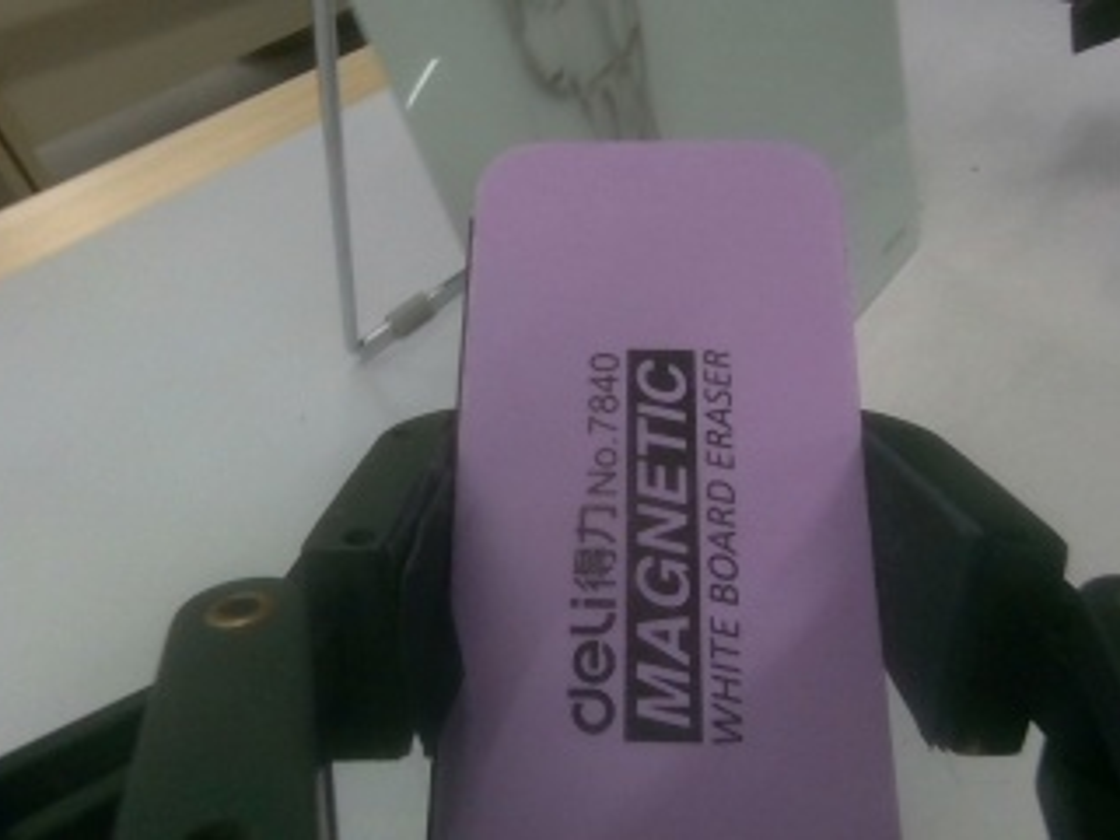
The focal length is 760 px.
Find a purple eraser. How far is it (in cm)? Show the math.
Position in the image: (673, 701)
Endpoints: (456, 491), (862, 491)
Span in pixels = 862 − 456 = 406 px
True span ≈ 4.3 cm
Depth = focal length × true span / span in pixels = 760 × 4.3 / 406 = 8.0 cm
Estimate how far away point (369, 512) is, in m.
0.072
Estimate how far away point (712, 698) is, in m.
0.076
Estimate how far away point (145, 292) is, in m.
0.331
